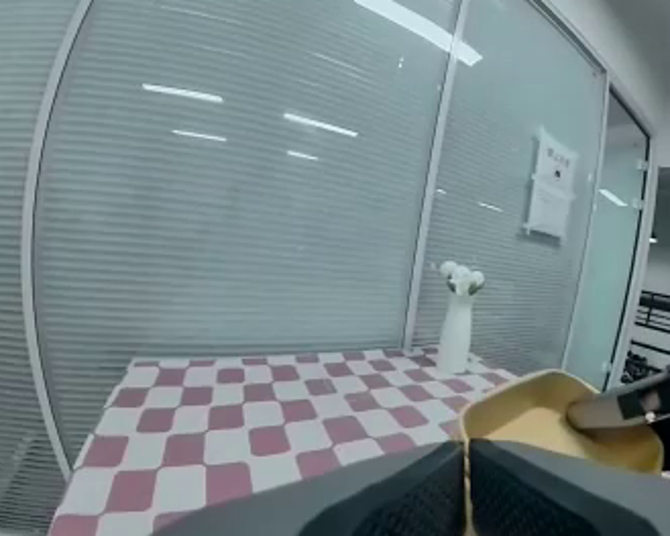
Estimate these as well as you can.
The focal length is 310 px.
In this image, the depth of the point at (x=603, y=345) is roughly one hundred fifty-nine centimetres.
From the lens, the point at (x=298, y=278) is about ninety centimetres away.
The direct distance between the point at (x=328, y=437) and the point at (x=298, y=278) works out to forty-seven centimetres.
